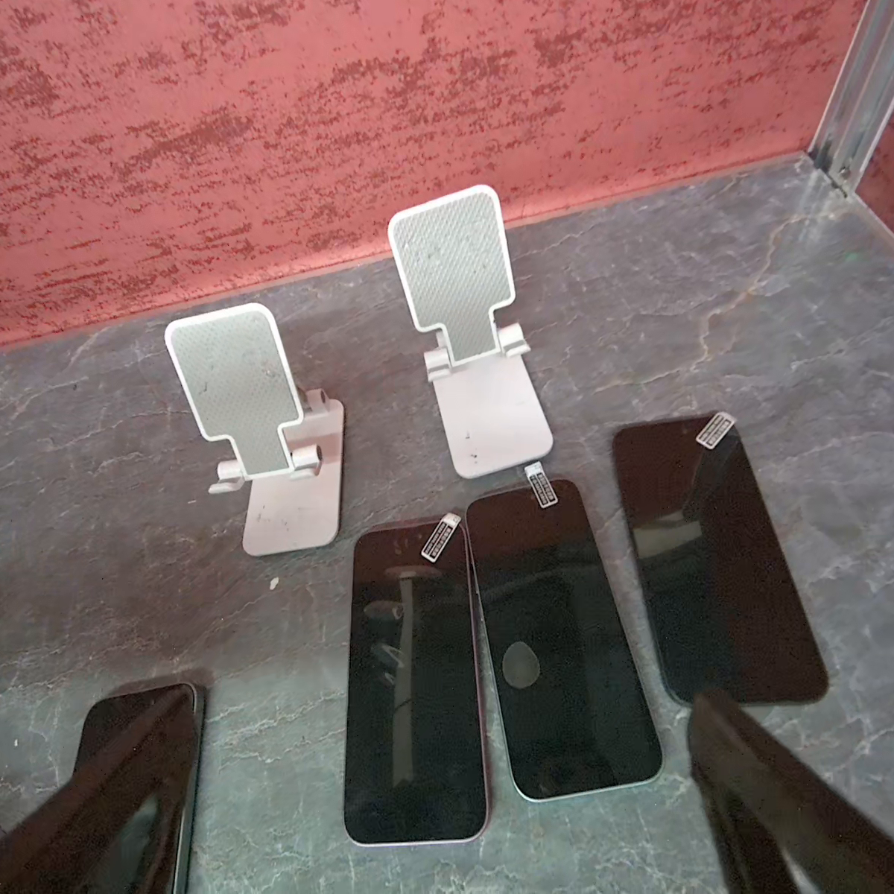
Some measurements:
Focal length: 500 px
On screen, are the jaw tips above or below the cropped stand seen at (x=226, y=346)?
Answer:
The jaw tips appear below the cropped stand seen at (x=226, y=346) in the 2D image.
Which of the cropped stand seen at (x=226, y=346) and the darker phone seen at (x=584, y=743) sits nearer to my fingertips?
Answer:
Looks like the darker phone.
